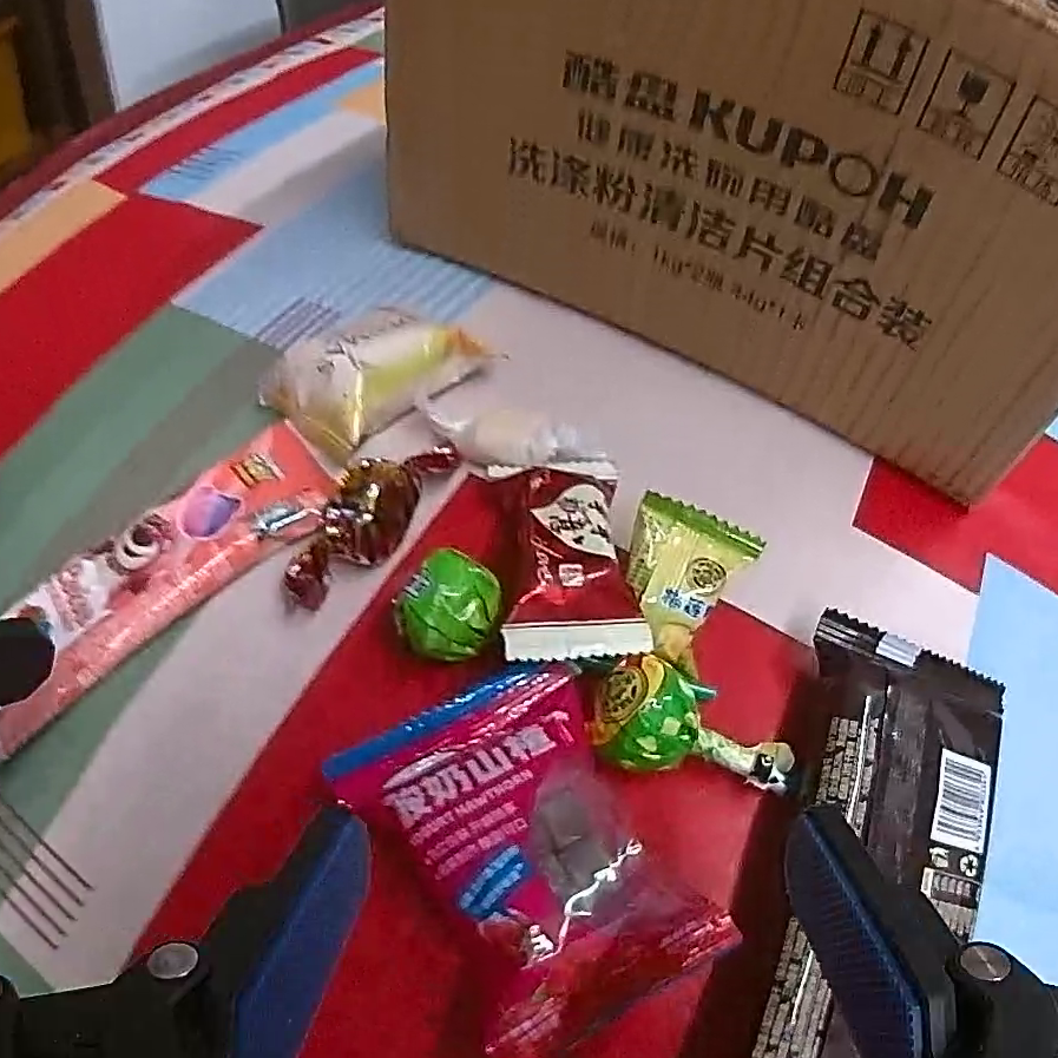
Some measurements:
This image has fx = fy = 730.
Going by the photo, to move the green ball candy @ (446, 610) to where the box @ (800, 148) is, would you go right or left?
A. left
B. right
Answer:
B.
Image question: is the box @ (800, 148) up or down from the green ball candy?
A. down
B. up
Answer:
B.
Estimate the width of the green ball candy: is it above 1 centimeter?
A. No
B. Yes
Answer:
B.
